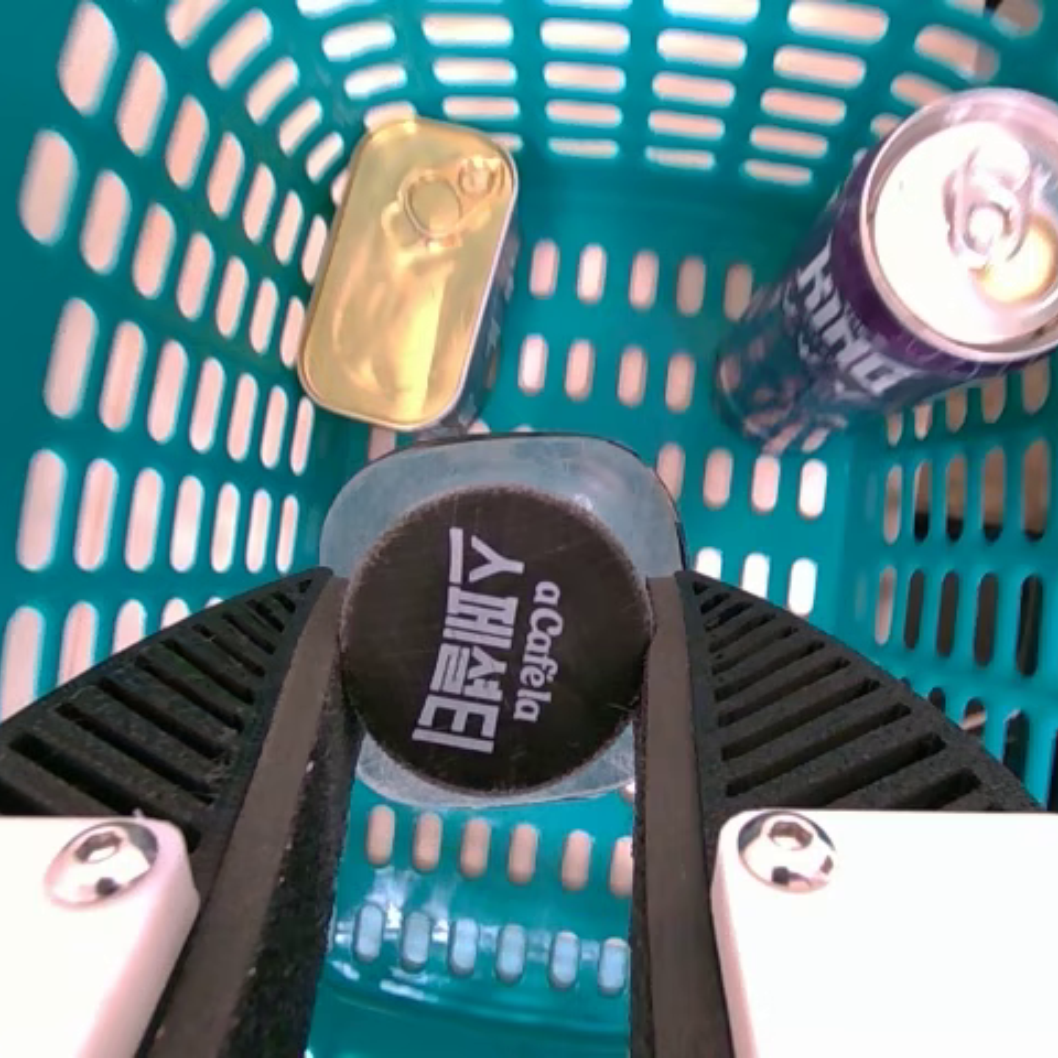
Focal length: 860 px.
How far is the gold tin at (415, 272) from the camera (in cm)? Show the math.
Physical span ≈ 10.2 cm
Edge pixels: (385, 427), (445, 124)
Span in pixels = √((445 - 385)² + (427 - 124)²) = 309 px
Distance = focal length × physical span / span in pixels = 860 × 10.2 / 309 = 28.4 cm
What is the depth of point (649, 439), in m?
0.324
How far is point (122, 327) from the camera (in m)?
0.200
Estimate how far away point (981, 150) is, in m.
0.173
